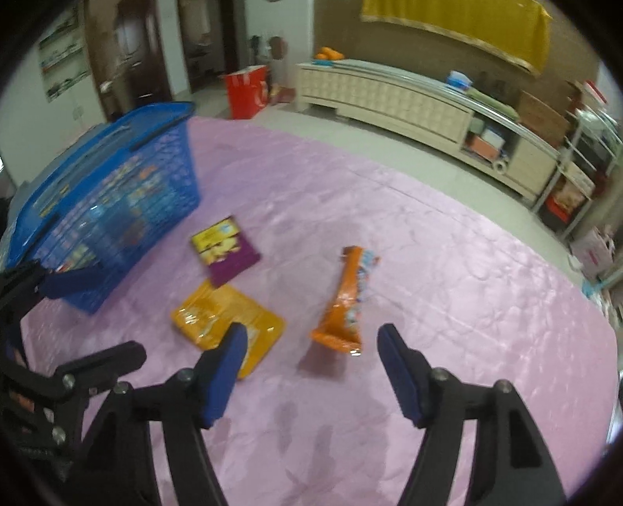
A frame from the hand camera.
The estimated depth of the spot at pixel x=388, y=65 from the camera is 120 cm.
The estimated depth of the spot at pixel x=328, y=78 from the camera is 122 cm.
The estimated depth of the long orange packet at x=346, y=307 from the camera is 18 cm.
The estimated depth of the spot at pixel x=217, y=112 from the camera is 164 cm.
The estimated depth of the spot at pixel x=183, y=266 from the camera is 23 cm.
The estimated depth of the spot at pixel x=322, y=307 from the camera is 21 cm.
